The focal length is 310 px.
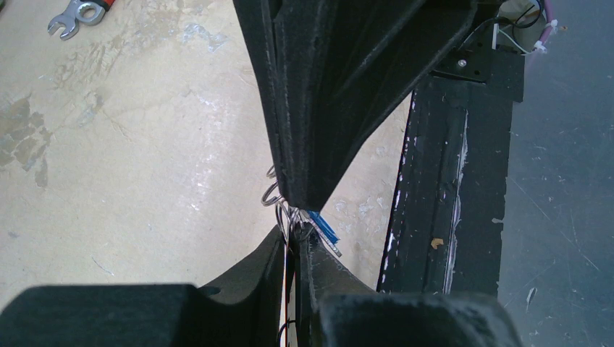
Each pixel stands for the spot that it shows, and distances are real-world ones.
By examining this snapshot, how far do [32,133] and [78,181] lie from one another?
8.4cm

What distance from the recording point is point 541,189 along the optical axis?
0.329 m

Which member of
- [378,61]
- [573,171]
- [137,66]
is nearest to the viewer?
[378,61]

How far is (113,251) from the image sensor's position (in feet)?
1.023

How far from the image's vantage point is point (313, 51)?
0.070 metres

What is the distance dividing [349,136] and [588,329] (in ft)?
1.168

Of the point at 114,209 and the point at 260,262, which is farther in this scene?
the point at 114,209

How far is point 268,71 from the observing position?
0.267 feet

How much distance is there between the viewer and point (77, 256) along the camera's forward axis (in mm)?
310

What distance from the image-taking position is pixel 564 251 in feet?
1.022

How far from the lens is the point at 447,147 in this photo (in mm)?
344

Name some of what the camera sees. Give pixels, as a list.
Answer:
- keyring [271, 192]
- blue key [327, 231]

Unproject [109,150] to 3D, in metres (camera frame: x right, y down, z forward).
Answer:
(-0.222, -0.028, 0.342)

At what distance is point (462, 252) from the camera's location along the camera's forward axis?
1.020ft

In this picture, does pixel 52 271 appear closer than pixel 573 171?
Yes

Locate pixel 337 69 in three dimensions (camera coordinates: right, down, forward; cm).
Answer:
(0.7, -2.6, 7.7)

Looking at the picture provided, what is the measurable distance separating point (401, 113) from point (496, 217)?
0.493 ft
